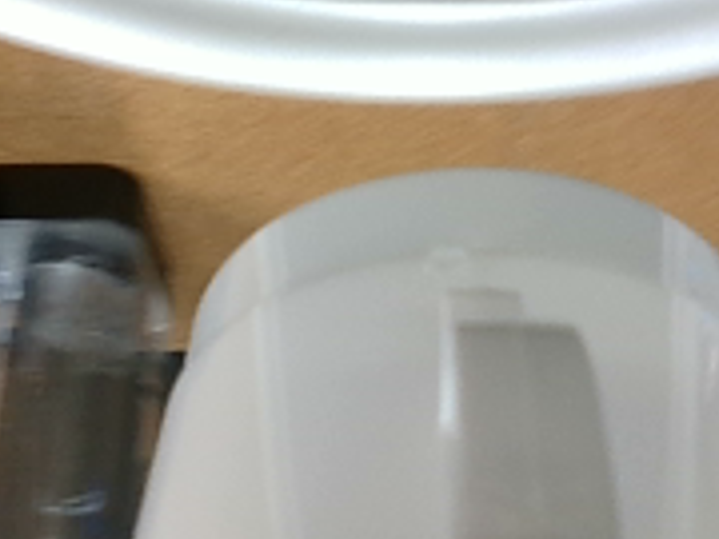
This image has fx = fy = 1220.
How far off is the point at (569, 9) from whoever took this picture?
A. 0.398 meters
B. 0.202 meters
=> B
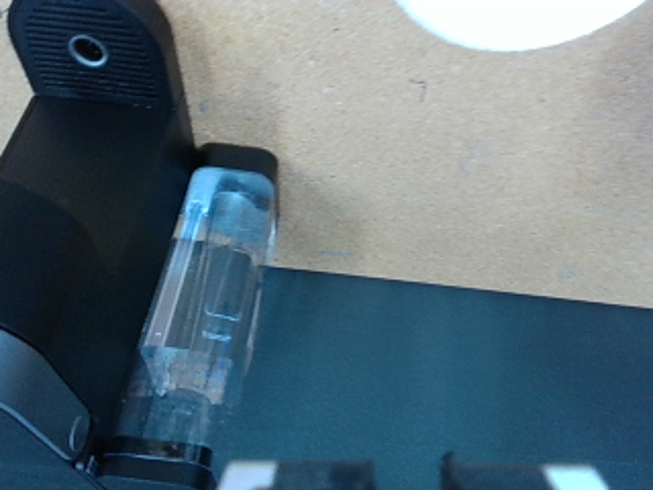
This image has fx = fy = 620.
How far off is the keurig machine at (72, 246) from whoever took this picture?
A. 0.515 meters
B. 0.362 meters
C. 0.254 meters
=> B
